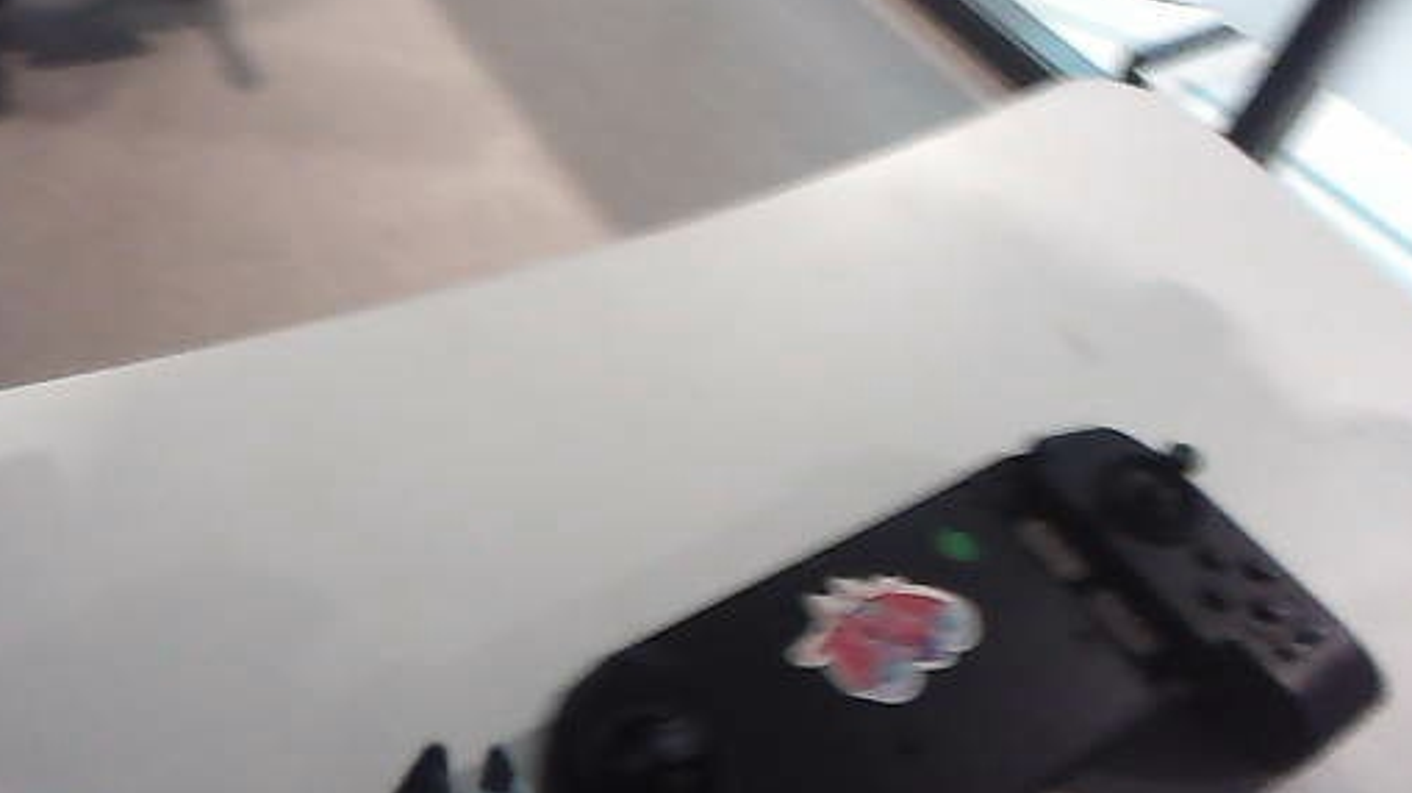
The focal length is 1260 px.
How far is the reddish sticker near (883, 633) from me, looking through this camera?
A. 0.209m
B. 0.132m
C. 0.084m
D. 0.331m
D
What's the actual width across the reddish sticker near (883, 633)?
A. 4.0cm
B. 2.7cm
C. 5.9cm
A
